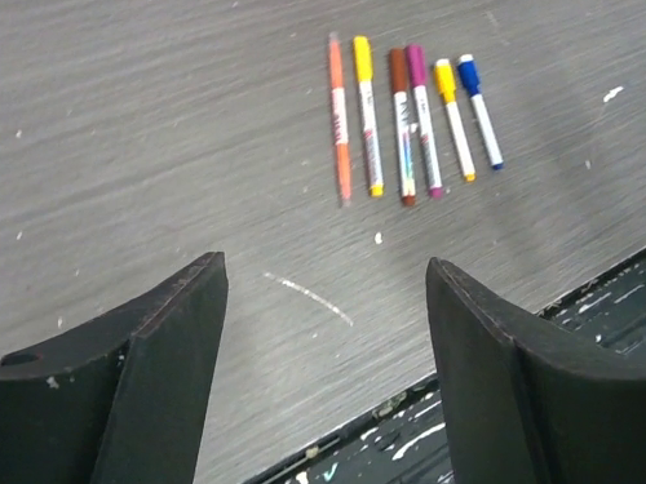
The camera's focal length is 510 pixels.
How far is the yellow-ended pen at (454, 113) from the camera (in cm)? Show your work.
Physical span ≈ 11.2 cm
Endpoints: (440, 59), (473, 179)
Span in the image = √((473 - 440)² + (179 - 59)²) = 124 px
Distance from the camera = focal length · physical span / span in the image = 510 · 11.2 / 124 = 46.1 cm
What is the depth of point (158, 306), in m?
0.101
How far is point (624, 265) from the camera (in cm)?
47.9
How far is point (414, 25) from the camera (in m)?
0.469
